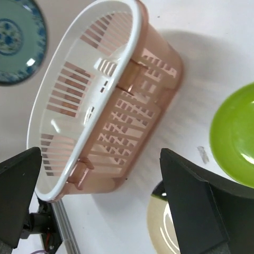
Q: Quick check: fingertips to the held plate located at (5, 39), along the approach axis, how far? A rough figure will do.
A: 22 cm along the approach axis.
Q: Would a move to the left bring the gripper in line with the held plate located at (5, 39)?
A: yes
